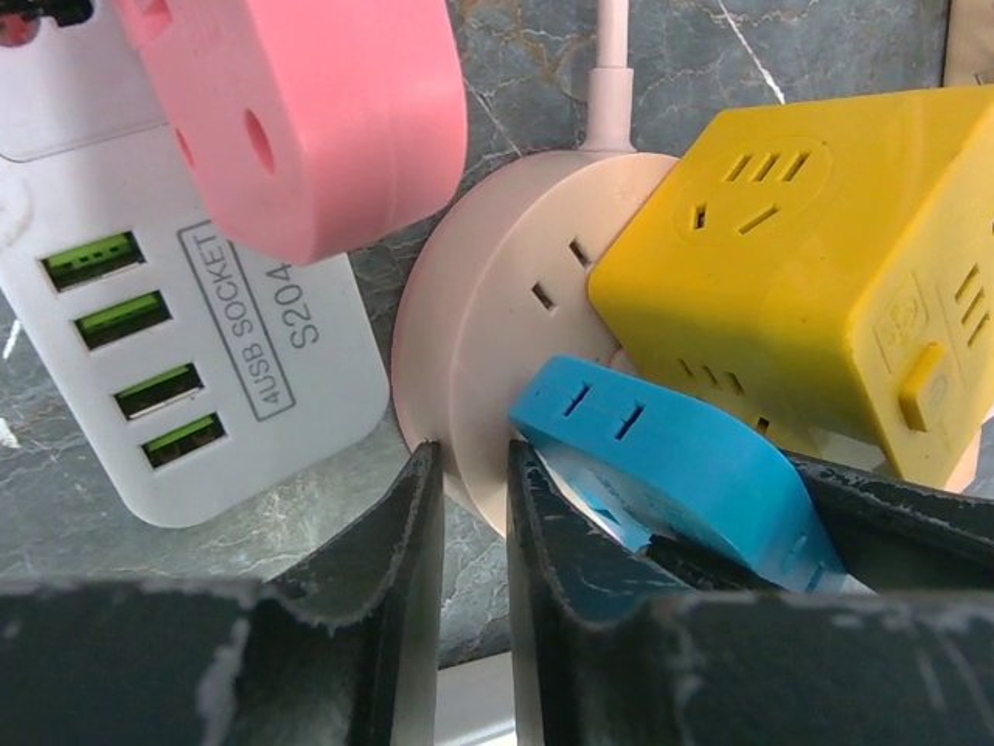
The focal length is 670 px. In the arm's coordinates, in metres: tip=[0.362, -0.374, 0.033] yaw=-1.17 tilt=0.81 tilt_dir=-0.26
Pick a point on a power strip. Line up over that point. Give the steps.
Power strip: at (204, 342)
Going straight down, the gripper lands at: (474, 459)
Error right in the image ≈ -0.055 m
Error up in the image ≈ 0.035 m
Image right, in the arm's axes = (cos(yaw), sin(yaw)) = (cos(-1.17), sin(-1.17)) = (0.390, -0.921)
Image up, in the arm's axes = (-sin(yaw), cos(yaw)) = (0.921, 0.390)
Move = error right × image right + error up × image up = -0.055 × (0.390, -0.921) + 0.035 × (0.921, 0.390) = (0.011, 0.064) m
Target = tip + move = (0.362, -0.374) + (0.011, 0.064) = (0.373, -0.310) m
Distance to move = √(0.011² + 0.064²) = 0.065 m
Lined up before the move (within 0.02 m)? 0.065 ≥ 0.02, so no
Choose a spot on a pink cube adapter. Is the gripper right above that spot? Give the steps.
Pink cube adapter: at (314, 101)
Going straight down, the gripper lands at: (474, 459)
Error right in the image ≈ -0.054 m
Error up in the image ≈ 0.064 m
Image right, in the arm's axes = (cos(yaw), sin(yaw)) = (cos(-1.17), sin(-1.17)) = (0.390, -0.921)
Image up, in the arm's axes = (-sin(yaw), cos(yaw)) = (0.921, 0.390)
Move = error right × image right + error up × image up = -0.054 × (0.390, -0.921) + 0.064 × (0.921, 0.390) = (0.038, 0.075) m
Target = tip + move = (0.362, -0.374) + (0.038, 0.075) = (0.400, -0.299) m
Distance to move = √(0.038² + 0.075²) = 0.084 m
Lined up (within 0.02 m)? 0.084 ≥ 0.02, so no
